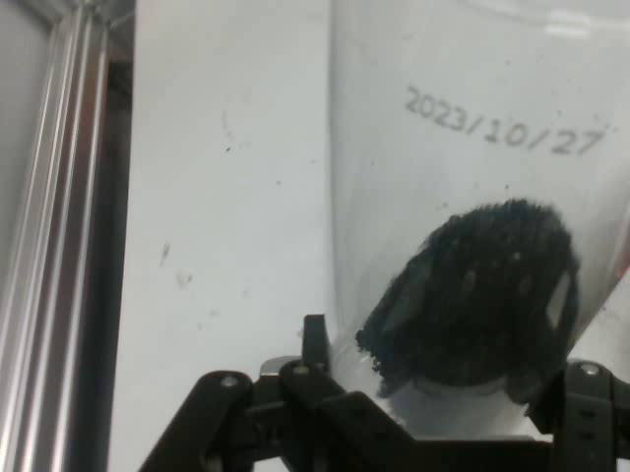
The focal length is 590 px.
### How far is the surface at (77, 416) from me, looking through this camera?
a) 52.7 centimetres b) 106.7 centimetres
a) 52.7 centimetres

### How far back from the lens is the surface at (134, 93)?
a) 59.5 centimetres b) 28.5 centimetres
a) 59.5 centimetres

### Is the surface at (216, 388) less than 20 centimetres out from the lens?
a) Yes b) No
a) Yes

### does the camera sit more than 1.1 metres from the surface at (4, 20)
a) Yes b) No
b) No

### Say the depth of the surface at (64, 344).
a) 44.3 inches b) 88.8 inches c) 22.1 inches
c) 22.1 inches

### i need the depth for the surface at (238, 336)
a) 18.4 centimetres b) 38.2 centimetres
b) 38.2 centimetres

